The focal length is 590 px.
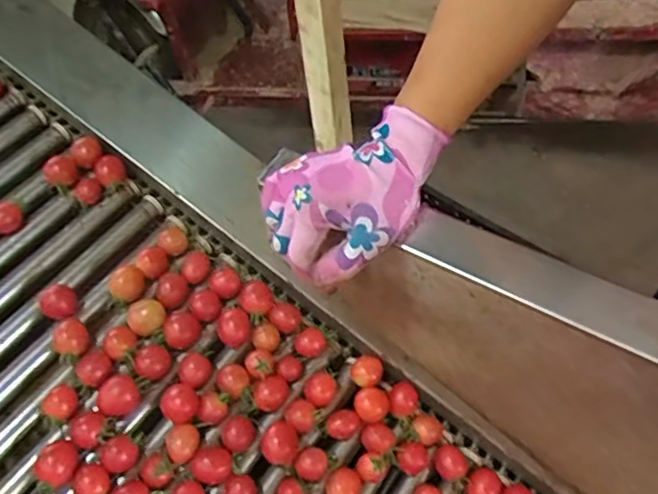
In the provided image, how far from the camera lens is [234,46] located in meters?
1.66

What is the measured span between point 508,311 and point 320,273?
125 mm

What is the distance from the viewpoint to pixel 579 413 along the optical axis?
420 millimetres

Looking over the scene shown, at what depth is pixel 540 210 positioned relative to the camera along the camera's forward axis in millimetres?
1448

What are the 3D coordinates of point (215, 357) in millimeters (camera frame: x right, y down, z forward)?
(-101, 98, 519)

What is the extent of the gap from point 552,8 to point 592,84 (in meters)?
0.96

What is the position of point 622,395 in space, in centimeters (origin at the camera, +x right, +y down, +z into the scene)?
(18.3, 9.3, 38.2)

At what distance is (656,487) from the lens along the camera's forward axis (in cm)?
43.0

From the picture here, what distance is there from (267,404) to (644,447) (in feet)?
0.91

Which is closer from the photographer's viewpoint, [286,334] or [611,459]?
[611,459]

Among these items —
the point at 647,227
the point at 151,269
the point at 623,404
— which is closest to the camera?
the point at 623,404

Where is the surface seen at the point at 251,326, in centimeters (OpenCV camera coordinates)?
(-7.0, 7.1, 52.3)

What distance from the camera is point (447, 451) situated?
518mm

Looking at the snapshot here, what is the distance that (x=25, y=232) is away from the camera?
52.5cm

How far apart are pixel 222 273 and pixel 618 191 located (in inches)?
47.99

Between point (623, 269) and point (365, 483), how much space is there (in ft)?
3.27

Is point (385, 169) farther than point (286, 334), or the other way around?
point (286, 334)

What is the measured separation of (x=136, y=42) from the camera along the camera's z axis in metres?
1.87

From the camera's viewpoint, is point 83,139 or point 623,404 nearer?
point 623,404

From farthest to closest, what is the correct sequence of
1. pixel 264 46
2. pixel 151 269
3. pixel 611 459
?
pixel 264 46 → pixel 151 269 → pixel 611 459

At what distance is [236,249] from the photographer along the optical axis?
0.57m

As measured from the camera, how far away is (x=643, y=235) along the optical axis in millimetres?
1349

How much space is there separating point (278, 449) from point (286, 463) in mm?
15
